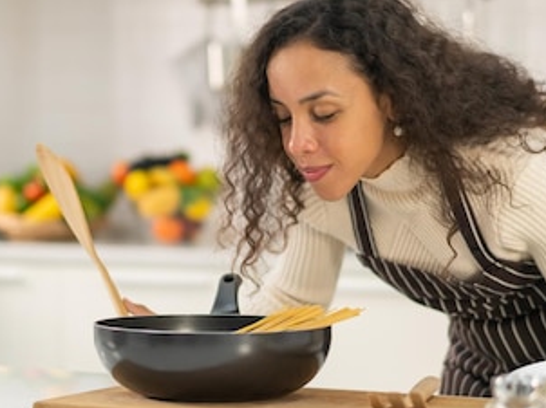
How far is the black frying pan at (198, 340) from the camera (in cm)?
159.5
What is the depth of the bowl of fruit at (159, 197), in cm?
446.1
